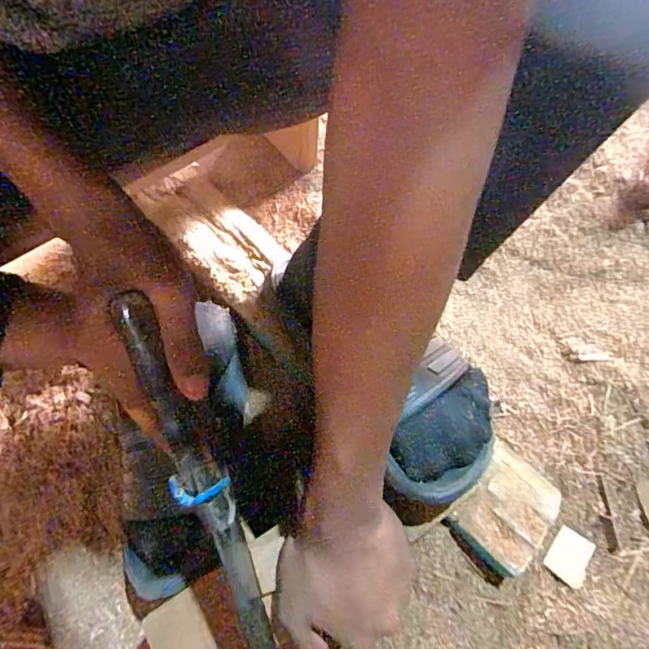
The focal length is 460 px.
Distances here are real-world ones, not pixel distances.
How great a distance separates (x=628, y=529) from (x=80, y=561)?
491 mm

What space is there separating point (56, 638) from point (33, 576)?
56 mm

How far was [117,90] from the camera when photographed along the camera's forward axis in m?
0.334

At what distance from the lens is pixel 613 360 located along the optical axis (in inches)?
18.70

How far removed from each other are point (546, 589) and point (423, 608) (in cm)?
11.3

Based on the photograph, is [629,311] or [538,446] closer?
[538,446]

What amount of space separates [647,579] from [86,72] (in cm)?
60.4

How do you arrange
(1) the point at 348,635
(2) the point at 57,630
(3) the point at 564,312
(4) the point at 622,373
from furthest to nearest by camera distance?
(3) the point at 564,312, (4) the point at 622,373, (2) the point at 57,630, (1) the point at 348,635

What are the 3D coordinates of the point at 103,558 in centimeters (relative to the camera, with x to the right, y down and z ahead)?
(-19.7, 20.9, 41.0)

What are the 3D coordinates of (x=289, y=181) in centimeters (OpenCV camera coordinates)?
(-4.3, -17.7, 56.7)

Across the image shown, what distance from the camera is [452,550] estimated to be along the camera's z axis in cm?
38.8

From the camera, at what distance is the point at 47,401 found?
1.491 ft

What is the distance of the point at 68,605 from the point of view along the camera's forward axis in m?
0.394

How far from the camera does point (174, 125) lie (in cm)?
35.4

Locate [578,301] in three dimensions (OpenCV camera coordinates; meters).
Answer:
(0.291, -0.027, 0.526)

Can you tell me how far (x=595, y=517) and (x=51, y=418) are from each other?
521 millimetres

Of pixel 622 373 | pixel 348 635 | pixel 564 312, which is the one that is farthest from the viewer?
pixel 564 312

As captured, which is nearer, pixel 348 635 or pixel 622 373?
pixel 348 635

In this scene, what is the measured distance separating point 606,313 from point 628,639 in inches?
12.16

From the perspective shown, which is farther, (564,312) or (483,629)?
(564,312)

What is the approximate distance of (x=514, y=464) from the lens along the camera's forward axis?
0.418 metres

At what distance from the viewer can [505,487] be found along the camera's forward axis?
39.8 centimetres

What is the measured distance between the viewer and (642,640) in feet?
1.232
